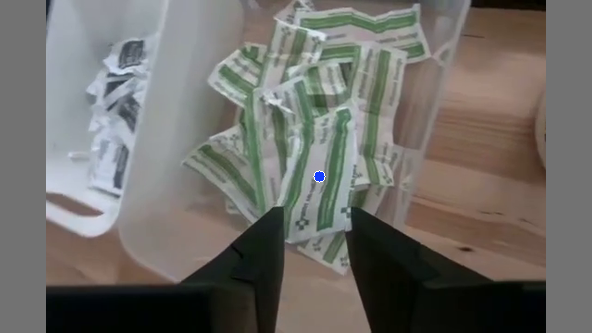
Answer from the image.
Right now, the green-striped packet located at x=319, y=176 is 5.6 cm from the gripper tips.
